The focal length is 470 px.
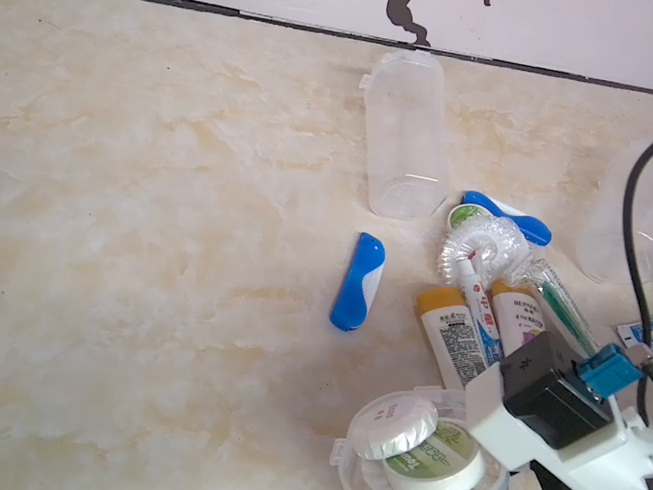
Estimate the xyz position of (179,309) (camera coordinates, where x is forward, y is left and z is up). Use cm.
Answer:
(35.7, 11.8, -4.9)

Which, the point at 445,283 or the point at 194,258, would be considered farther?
the point at 445,283

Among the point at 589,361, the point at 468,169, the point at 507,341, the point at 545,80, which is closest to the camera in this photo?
the point at 589,361

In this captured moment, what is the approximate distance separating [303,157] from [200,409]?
26.4cm

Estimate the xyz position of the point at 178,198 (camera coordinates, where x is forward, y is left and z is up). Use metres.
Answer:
(0.415, 0.135, 0.039)

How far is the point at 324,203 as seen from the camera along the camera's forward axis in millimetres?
464

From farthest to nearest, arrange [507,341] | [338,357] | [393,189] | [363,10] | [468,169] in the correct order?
[363,10]
[468,169]
[393,189]
[507,341]
[338,357]

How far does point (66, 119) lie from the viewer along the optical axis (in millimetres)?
423

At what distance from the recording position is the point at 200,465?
11.88 inches

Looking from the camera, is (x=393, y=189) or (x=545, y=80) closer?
(x=393, y=189)

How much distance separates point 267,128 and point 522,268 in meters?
0.277

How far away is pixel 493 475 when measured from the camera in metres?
0.203

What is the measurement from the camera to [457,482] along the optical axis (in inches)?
7.74

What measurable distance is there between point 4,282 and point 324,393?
0.848 ft

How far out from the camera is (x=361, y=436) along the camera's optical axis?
217 mm

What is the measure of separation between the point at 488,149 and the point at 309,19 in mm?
278

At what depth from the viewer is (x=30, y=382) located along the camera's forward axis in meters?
0.295

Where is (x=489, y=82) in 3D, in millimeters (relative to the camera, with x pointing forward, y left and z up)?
(656, -205, 193)

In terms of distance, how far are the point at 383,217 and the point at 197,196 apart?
0.599ft

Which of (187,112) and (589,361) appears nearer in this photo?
(589,361)

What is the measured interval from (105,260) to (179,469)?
6.56 inches

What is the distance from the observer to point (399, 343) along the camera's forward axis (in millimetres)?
403

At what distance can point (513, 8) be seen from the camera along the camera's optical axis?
0.686 m
